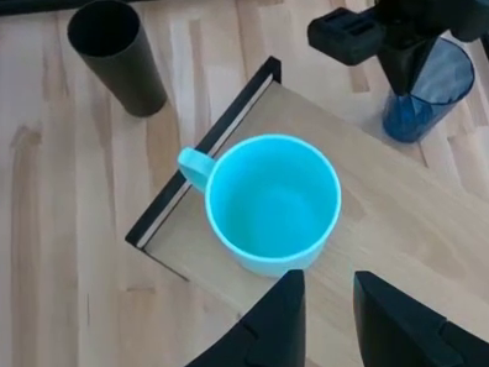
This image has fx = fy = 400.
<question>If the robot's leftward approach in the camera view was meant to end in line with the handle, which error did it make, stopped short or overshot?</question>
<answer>Stopped short.</answer>
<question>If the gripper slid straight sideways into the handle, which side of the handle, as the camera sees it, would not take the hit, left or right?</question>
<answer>Left.</answer>
